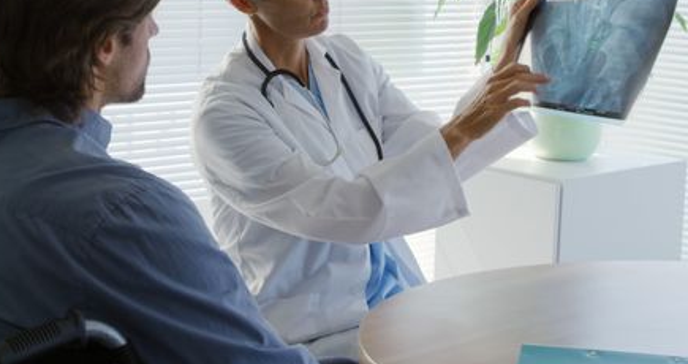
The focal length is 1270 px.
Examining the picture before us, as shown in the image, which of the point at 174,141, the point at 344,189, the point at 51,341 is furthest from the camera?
the point at 174,141

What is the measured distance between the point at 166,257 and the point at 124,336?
0.09 meters

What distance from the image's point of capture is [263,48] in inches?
97.1

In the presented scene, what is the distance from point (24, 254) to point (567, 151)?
2365 millimetres

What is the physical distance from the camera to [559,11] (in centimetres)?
230

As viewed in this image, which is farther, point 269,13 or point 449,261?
point 449,261

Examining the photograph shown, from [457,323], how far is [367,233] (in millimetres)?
378

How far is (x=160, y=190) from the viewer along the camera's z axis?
4.17 ft

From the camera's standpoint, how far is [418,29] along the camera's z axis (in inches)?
153

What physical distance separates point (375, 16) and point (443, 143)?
4.99ft

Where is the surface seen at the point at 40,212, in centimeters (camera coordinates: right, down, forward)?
(-30, 3, 124)

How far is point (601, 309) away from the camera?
1.98 m

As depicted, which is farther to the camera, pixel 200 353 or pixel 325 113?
pixel 325 113

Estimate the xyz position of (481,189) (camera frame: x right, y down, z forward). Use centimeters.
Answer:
(37, 2, 343)

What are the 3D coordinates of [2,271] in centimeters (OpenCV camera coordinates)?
(-34, 9, 126)

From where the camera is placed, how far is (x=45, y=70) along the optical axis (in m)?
1.36

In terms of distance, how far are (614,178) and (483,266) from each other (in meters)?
0.44

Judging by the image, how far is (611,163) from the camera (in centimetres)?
343

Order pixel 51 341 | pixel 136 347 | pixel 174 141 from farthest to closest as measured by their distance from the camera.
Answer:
pixel 174 141, pixel 136 347, pixel 51 341

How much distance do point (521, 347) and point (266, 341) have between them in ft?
1.75

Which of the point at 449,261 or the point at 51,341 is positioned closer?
the point at 51,341

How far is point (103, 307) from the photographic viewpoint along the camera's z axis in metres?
1.23

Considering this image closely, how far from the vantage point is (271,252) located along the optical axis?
7.82 ft
